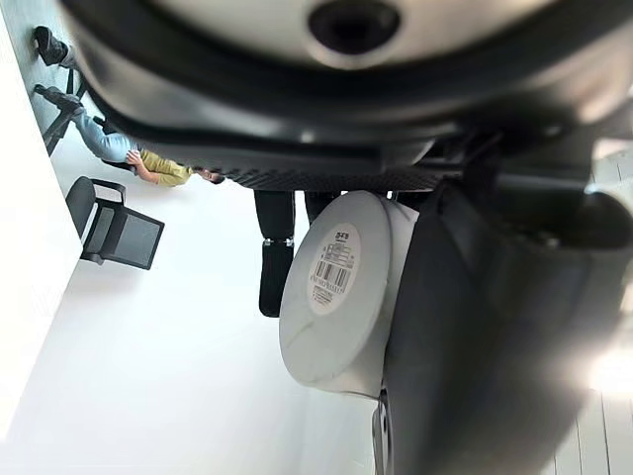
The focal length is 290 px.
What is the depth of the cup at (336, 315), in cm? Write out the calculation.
Physical span ≈ 5.6 cm
Opposite edges: (321, 388), (363, 191)
Apparent span = √((363 − 321)² + (388 − 191)²) = 201 px
Distance = focal length × physical span ÷ apparent span = 290 × 5.6 ÷ 201 = 8.1 cm
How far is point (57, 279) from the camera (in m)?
0.66
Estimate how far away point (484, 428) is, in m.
0.04
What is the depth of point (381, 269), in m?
0.07
